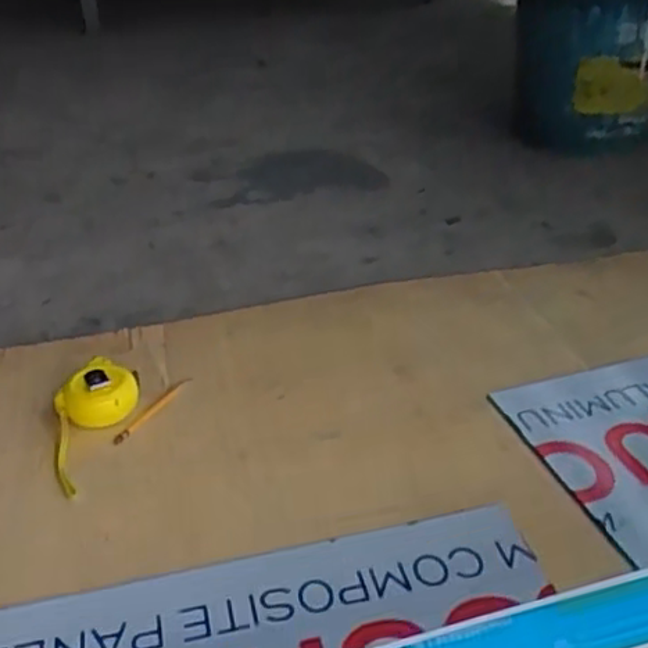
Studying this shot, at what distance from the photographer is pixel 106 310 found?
3.416 feet

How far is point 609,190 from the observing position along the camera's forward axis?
142.6 centimetres

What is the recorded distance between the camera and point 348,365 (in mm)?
893

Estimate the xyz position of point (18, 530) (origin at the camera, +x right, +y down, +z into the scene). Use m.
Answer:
(-0.268, 0.181, 0.709)

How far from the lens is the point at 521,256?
3.752 ft

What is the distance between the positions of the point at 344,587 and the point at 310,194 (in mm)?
812

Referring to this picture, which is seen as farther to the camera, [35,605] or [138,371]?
[138,371]

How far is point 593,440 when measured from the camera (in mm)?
793

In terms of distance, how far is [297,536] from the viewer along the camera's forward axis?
70.1 centimetres

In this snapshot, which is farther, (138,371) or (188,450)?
(138,371)

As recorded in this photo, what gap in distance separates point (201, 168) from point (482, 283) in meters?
0.641

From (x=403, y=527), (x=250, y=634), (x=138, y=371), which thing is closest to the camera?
(x=250, y=634)

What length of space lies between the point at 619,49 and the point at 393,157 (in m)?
0.406

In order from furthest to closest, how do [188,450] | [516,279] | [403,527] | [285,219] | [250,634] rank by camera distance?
[285,219], [516,279], [188,450], [403,527], [250,634]

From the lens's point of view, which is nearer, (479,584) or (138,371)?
(479,584)

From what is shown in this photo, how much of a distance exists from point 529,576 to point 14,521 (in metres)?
0.445

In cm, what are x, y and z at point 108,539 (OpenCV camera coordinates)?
(-18.6, 18.6, 70.4)

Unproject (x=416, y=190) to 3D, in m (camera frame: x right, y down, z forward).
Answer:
(0.148, -0.213, 1.299)

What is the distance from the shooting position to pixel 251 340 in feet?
3.160

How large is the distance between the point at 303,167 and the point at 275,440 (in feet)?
2.448

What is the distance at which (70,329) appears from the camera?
1007mm

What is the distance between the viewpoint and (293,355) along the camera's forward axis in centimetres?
91.7

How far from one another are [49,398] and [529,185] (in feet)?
2.778
